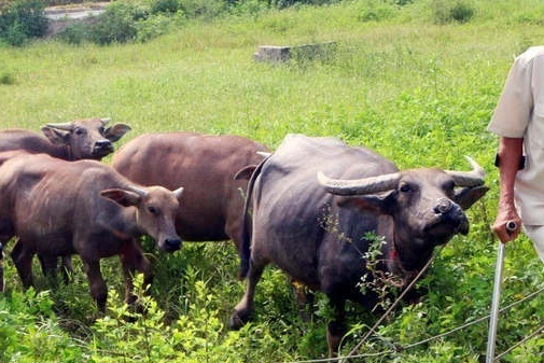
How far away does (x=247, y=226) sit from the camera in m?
7.47

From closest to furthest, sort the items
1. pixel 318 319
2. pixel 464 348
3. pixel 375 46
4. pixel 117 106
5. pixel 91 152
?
pixel 464 348 → pixel 318 319 → pixel 91 152 → pixel 117 106 → pixel 375 46

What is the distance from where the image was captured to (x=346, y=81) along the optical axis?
46.5ft

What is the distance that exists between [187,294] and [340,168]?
1.44 m

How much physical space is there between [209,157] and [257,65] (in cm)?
892

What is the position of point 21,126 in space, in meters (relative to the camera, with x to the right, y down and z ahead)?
(-2.73, -0.60, 12.91)

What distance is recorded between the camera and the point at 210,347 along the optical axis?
524cm

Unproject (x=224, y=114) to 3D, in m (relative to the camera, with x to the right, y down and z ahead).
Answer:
(-0.49, -0.69, 12.31)

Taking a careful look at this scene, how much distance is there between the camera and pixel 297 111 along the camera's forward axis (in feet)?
38.3

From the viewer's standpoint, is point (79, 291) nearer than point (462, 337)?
No

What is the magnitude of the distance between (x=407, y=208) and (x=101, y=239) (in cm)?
241

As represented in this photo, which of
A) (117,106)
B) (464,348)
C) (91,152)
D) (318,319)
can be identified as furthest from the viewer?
(117,106)

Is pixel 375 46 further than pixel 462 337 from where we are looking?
Yes

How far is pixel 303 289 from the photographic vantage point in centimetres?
694

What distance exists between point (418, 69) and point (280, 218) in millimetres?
8318

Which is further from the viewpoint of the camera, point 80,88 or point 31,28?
point 31,28

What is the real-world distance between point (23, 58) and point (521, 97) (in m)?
18.1

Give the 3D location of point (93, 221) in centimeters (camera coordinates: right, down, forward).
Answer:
(-113, 25, 755)

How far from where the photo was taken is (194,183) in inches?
319

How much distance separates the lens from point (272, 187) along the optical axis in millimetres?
7107

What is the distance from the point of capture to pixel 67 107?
14.3 meters

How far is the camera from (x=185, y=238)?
8105mm

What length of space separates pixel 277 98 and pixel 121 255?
567 centimetres
